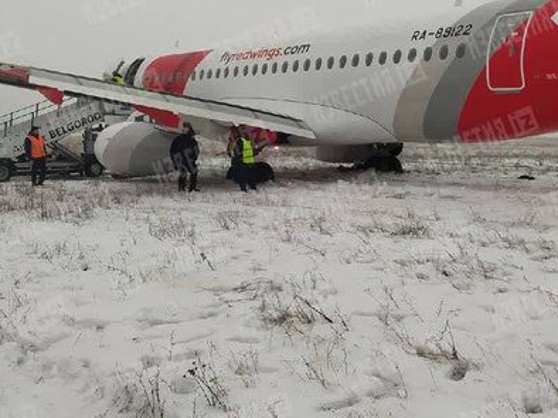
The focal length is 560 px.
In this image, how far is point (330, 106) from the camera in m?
13.1

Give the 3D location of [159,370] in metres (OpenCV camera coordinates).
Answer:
(-0.70, 0.94, 3.42)

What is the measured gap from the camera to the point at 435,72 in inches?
432

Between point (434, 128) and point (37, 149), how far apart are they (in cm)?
952

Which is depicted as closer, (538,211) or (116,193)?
(538,211)

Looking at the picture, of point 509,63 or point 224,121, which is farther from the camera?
point 224,121

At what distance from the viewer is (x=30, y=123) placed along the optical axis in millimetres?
17141

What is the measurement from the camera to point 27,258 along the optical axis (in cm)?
637

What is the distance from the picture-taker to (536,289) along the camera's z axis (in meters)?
4.43

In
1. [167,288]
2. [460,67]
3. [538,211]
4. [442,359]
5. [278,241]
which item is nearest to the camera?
[442,359]

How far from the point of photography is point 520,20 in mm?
9614

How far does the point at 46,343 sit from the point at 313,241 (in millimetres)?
3262

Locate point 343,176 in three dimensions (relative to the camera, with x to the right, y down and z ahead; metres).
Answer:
(1.81, -0.92, 15.29)

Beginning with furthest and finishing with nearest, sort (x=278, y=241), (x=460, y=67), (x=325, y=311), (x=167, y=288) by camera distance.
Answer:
(x=460, y=67)
(x=278, y=241)
(x=167, y=288)
(x=325, y=311)

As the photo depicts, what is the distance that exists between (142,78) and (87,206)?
10.0m

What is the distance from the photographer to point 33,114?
16760 millimetres

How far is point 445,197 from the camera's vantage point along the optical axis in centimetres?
1033

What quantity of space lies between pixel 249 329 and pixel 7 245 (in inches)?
173

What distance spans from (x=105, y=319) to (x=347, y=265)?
225 cm

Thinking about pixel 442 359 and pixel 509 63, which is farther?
pixel 509 63

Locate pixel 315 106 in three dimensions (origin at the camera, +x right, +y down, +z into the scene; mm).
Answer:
(904, -2520, 13485)

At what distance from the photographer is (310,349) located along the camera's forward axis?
11.7 ft

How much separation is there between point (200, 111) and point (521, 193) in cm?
697
